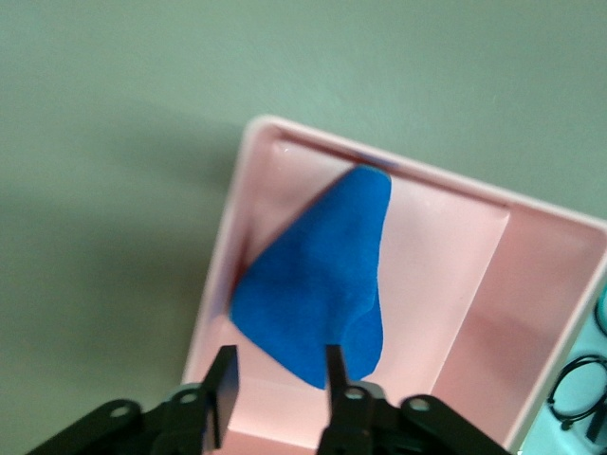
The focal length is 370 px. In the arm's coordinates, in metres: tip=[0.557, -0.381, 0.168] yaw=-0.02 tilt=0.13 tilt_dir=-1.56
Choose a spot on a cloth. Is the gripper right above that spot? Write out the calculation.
Cloth: at (318, 281)
Where the gripper would land: (289, 263)
Offset right in the picture: about 0.022 m
Offset up in the picture: about -0.010 m
Picture right, in the arm's axes = (cos(yaw), sin(yaw)) = (cos(-0.02), sin(-0.02)) = (1.000, -0.020)
Picture up, in the arm's axes = (-sin(yaw), cos(yaw)) = (0.020, 1.000)
Move = offset right * picture right + offset up * picture up = 0.022 * (1.000, -0.020) + (-0.010) * (0.020, 1.000) = (0.022, -0.010) m
Target = tip + move = (0.557, -0.381) + (0.022, -0.010) = (0.579, -0.391) m
Length of the move = sqrt(0.022^2 + (-0.010)^2) = 0.024 m
Lined up (within 0.02 m)? 0.024 >= 0.02, so no
